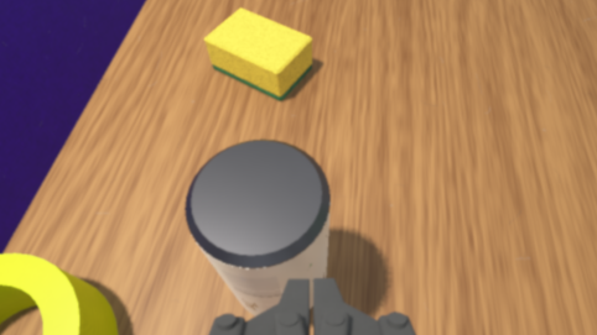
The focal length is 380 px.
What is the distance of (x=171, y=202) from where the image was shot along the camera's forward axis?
0.308 meters

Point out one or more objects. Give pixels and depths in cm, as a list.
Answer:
- can [261, 219]: 16.1 cm
- sponge [260, 53]: 34.4 cm

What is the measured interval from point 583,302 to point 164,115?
0.367 metres

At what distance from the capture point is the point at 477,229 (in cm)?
28.3

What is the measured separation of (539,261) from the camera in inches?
10.51

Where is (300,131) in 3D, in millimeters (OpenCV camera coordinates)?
(2, -32, 341)

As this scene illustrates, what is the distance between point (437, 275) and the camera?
0.870 ft

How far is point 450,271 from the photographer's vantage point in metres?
0.266

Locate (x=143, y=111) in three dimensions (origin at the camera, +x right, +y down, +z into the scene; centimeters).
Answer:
(-14.6, -5.2, 36.2)

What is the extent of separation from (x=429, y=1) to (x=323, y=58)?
0.505ft

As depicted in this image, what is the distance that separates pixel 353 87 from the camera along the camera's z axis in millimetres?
369

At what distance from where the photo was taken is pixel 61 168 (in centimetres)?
33.1

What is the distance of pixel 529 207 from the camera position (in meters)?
0.291
